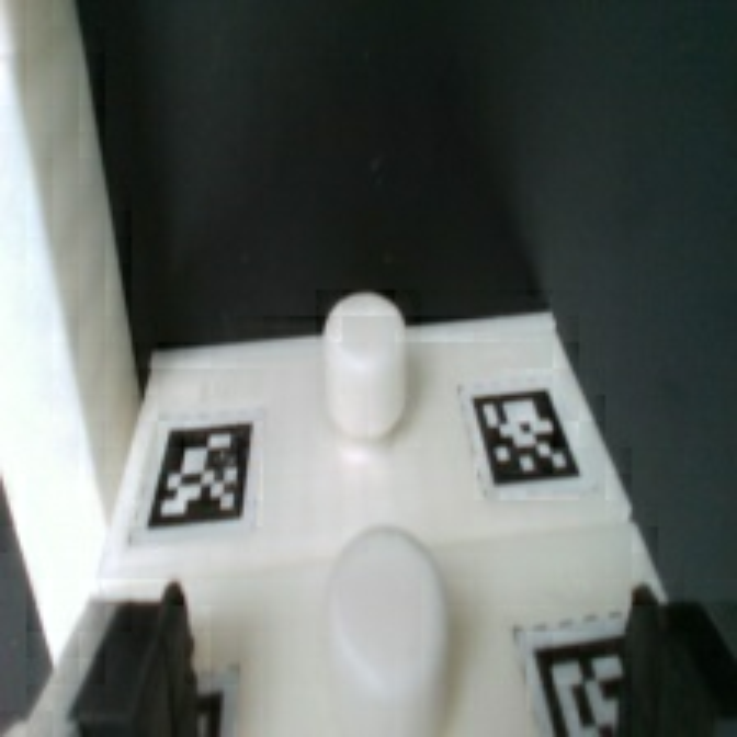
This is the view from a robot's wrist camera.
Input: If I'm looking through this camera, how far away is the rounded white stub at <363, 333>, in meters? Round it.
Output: It's roughly 0.12 m from the lens.
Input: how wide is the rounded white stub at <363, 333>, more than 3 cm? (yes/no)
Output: no
